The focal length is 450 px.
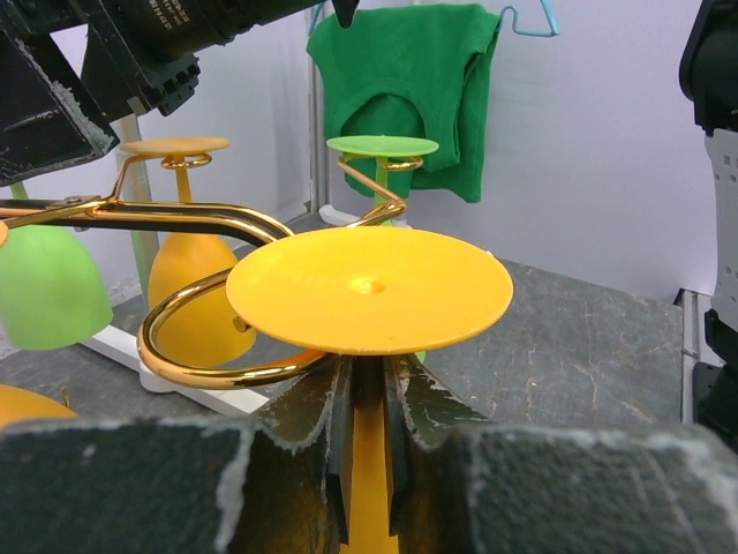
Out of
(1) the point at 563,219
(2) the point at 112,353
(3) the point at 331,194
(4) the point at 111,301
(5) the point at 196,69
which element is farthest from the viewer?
(3) the point at 331,194

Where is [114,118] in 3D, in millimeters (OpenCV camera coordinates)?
(-139, -84, 237)

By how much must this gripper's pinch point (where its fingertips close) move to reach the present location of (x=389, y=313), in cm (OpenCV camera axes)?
(0.5, -1.0, -4.2)

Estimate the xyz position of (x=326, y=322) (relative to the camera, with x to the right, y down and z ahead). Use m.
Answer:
(-0.011, 0.011, 0.104)

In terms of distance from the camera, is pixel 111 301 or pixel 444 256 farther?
pixel 111 301

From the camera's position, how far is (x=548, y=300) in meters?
0.70

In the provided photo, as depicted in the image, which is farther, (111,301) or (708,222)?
(708,222)

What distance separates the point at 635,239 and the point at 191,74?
722 millimetres

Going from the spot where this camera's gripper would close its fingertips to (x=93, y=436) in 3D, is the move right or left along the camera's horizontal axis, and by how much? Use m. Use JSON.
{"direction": "left", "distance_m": 0.019}

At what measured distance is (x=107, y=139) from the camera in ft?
0.72

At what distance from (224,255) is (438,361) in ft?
1.02

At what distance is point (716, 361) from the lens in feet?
1.86

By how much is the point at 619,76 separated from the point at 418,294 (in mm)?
717

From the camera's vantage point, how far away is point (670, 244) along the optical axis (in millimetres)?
720

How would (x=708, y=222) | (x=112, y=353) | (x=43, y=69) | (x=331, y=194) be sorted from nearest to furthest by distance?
(x=43, y=69)
(x=112, y=353)
(x=708, y=222)
(x=331, y=194)

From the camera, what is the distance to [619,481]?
0.03 meters

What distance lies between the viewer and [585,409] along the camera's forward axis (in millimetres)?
496

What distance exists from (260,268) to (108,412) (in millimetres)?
443

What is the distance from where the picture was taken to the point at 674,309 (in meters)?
0.68

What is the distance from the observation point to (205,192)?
2.431 feet

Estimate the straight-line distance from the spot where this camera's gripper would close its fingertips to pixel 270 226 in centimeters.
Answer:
9.0

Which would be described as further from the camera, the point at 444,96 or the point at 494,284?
the point at 444,96

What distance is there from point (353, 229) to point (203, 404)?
0.39m

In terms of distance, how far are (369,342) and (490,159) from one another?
77.6cm

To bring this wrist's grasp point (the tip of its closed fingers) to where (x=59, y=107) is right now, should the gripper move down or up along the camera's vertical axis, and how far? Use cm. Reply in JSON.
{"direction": "up", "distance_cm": 9.5}

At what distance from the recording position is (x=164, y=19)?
0.703ft

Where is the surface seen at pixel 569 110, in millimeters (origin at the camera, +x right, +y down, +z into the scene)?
(308, -265, 713)
